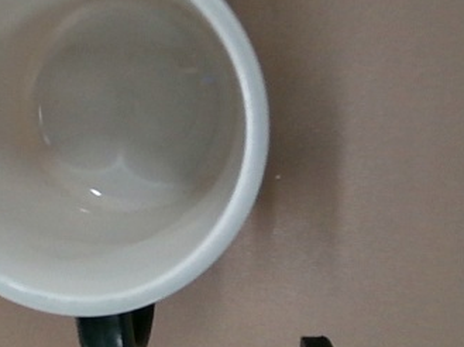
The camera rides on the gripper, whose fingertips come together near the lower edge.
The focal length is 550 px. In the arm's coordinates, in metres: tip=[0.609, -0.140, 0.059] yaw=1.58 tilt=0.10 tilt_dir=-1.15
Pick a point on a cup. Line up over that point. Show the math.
Cup: at (78, 102)
Spot straight below the gripper: (140, 346)
Offset right in the picture ≈ -0.033 m
Offset up in the picture ≈ 0.068 m
Picture right, in the arm's axes = (cos(yaw), sin(yaw)) = (cos(1.58), sin(1.58)) = (-0.009, 1.000)
Picture up, in the arm's axes = (-sin(yaw), cos(yaw)) = (-1.000, -0.009)
Move = offset right · picture right + offset up · picture up = -0.033 · (-0.009, 1.000) + 0.068 · (-1.000, -0.009) = (-0.068, -0.034) m
New position = tip + move = (0.609, -0.140) + (-0.068, -0.034) = (0.541, -0.174) m
Distance to move = √((-0.068)² + (-0.034)²) = 0.076 m
Lined up already (within 0.02 m)? 0.076 ≥ 0.02, so no
